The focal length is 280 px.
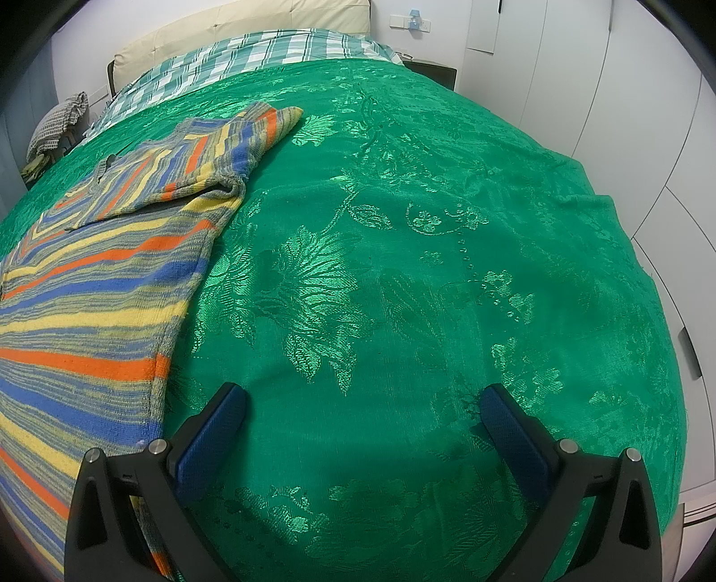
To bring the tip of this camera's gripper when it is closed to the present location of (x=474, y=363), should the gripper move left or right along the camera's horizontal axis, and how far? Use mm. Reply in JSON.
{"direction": "right", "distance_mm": 44}

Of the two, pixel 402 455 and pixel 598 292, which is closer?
pixel 402 455

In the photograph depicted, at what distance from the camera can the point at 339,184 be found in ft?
0.53

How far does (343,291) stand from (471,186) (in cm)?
12.2

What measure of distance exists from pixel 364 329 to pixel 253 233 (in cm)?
8.4

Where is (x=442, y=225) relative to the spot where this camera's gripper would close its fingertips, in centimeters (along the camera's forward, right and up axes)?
(1.0, 4.3, 8.0)

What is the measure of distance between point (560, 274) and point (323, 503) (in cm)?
15.5

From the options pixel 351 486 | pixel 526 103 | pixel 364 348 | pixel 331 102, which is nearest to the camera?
pixel 351 486

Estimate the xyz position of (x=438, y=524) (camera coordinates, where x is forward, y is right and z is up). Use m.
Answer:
(0.071, 0.027, -0.075)

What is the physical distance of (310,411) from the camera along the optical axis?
0.09 metres

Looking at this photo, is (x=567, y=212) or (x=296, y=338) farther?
(x=567, y=212)

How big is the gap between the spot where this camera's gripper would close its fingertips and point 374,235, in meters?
0.07

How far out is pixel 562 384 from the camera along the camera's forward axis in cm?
9.4

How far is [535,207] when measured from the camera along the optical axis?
0.506 feet

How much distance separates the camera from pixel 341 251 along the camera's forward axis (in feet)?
0.42

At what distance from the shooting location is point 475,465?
0.08 metres

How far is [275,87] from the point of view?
1.130 ft

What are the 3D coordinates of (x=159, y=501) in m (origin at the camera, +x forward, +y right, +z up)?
(0.038, -0.045, -0.044)

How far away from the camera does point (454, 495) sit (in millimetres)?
77

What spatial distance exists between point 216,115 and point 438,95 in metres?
0.32

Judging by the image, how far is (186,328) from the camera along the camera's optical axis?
0.360 ft

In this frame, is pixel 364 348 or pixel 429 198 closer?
pixel 364 348

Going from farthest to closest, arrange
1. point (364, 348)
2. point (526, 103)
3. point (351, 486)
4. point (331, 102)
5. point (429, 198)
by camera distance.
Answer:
1. point (526, 103)
2. point (331, 102)
3. point (429, 198)
4. point (364, 348)
5. point (351, 486)

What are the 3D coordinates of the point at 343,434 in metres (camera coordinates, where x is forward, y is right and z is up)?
(0.089, -0.006, -0.044)

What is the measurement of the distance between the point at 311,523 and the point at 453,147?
0.865 ft

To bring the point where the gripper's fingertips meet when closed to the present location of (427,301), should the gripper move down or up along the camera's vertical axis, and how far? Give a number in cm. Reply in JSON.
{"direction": "up", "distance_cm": 3.9}
